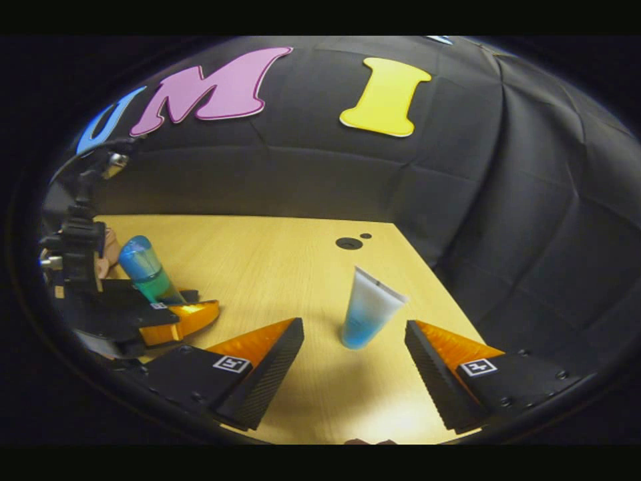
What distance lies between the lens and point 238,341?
10.1 cm

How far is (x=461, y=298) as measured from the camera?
0.59 meters

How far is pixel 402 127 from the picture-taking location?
35.4cm

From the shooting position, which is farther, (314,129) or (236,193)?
(236,193)

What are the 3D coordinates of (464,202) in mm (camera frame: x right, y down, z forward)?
(423, -142, 482)

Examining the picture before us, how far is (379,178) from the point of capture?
1.468 ft

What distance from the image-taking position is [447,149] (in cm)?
37.2

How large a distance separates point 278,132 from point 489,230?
0.66 metres

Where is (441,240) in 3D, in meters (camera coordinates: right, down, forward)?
(0.407, -0.006, 0.603)

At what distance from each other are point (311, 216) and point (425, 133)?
1.284 feet

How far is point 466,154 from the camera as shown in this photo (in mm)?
371

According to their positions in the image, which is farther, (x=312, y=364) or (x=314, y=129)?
(x=314, y=129)

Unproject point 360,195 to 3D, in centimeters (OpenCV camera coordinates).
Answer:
(9.5, -12.8, 48.7)

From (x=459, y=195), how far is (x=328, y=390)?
60.0cm

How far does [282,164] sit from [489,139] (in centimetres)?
56.3

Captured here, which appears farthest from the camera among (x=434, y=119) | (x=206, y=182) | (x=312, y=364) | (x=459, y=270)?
(x=459, y=270)

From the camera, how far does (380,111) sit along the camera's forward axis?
0.33 meters

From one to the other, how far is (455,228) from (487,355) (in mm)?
631

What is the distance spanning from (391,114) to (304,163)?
0.768 ft

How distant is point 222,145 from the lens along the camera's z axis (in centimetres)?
37.2

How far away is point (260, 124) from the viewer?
0.35 meters

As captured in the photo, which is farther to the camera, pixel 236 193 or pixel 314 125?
pixel 236 193

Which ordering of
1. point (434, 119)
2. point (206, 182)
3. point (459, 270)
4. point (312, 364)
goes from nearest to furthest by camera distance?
1. point (312, 364)
2. point (434, 119)
3. point (206, 182)
4. point (459, 270)
